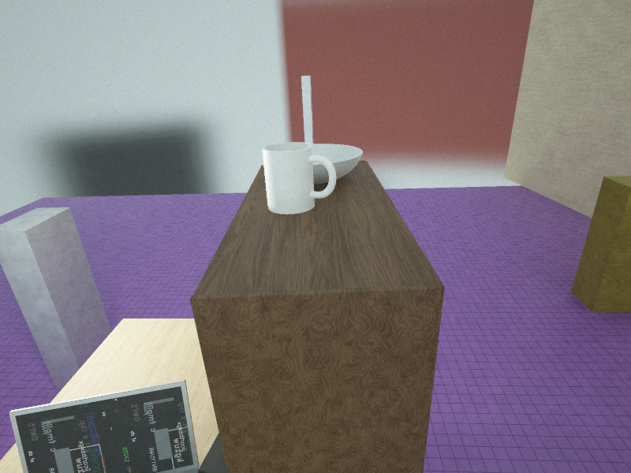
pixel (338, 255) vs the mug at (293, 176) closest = pixel (338, 255)
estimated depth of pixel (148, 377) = 1038 millimeters
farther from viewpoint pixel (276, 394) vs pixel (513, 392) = pixel (513, 392)
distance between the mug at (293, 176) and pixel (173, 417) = 587 millimeters
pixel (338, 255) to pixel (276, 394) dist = 152 millimeters
